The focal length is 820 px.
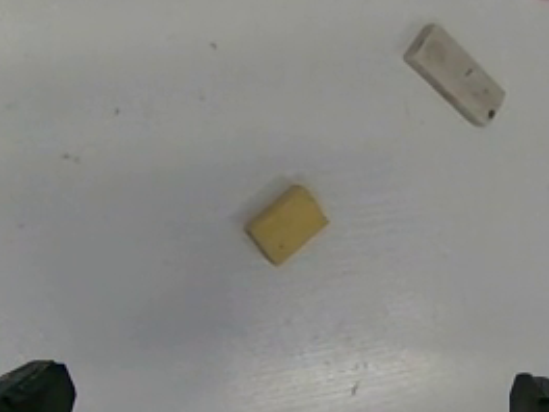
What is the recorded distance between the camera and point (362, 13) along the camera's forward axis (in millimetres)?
386

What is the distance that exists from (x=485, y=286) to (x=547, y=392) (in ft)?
1.03

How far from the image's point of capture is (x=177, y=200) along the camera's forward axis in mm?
364

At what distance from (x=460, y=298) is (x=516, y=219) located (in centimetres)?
5.2

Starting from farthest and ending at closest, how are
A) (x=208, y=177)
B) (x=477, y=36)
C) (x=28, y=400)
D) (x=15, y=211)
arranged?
(x=477, y=36), (x=208, y=177), (x=15, y=211), (x=28, y=400)

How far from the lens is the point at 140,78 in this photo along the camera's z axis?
1.157 feet

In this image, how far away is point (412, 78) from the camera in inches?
15.71

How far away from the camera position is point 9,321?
1.124 ft

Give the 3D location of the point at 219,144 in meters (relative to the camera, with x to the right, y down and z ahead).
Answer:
(-0.024, -0.026, 0.368)

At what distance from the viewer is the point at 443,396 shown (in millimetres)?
428

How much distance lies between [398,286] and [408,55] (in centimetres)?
11.2

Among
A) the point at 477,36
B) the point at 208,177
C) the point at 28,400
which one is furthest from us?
the point at 477,36

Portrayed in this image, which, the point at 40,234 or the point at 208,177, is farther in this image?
the point at 208,177

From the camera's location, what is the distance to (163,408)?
371mm

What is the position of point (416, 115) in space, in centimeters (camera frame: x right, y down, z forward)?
(7.0, -4.3, 40.2)

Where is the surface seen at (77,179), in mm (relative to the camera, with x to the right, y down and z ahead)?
(-81, -10, 347)

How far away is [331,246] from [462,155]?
0.08 metres

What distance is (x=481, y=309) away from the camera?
429mm

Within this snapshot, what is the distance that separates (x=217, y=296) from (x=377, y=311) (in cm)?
8.5

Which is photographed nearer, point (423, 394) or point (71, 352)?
point (71, 352)

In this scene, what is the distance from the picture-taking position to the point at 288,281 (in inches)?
15.23

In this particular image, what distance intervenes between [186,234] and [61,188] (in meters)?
0.06

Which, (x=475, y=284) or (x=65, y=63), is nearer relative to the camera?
(x=65, y=63)
